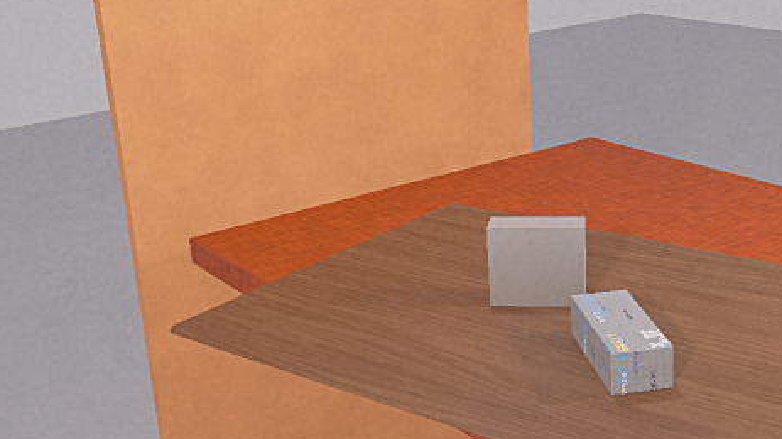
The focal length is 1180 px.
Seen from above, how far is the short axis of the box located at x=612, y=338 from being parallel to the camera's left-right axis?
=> 5 deg
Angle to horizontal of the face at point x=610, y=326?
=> 0 deg
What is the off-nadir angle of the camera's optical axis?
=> 72 deg
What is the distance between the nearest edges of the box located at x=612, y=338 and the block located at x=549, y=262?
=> 5.1 cm
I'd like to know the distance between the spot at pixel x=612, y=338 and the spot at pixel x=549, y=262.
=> 14.7 cm
